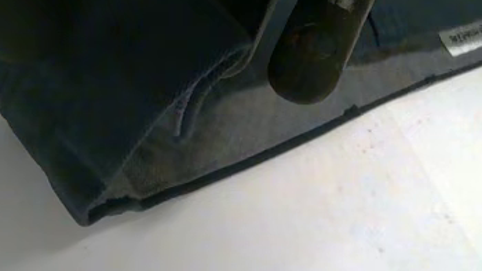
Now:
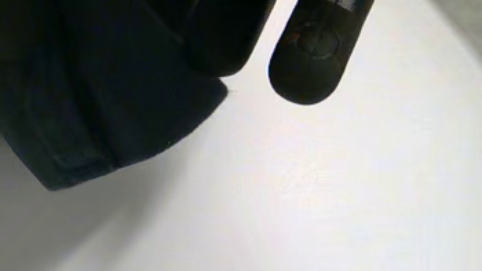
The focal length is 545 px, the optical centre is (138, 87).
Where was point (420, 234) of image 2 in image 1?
out of view
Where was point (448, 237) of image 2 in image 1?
out of view
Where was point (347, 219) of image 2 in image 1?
out of view
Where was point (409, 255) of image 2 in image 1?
out of view
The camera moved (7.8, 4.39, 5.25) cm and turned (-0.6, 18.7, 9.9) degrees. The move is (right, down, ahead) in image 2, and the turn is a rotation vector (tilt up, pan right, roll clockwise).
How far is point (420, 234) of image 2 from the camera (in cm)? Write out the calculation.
In image 1: out of view, so can't triangulate
Depth ≈ 33.2 cm
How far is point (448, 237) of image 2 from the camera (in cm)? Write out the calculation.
In image 1: out of view, so can't triangulate
Depth ≈ 35.2 cm
